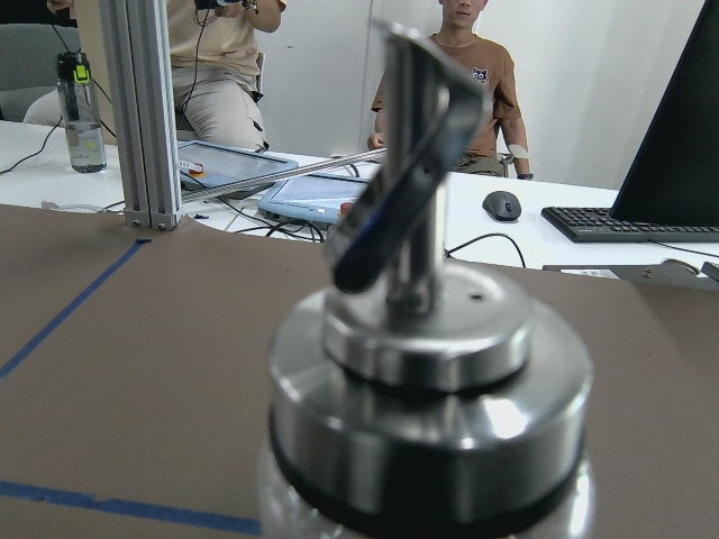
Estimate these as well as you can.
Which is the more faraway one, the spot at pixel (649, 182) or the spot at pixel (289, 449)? The spot at pixel (649, 182)
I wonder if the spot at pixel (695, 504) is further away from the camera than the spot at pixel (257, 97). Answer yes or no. No
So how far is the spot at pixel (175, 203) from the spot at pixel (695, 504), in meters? 0.597 m
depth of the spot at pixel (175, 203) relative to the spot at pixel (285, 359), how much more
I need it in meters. 0.453 m
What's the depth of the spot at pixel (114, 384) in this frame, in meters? 0.422 m
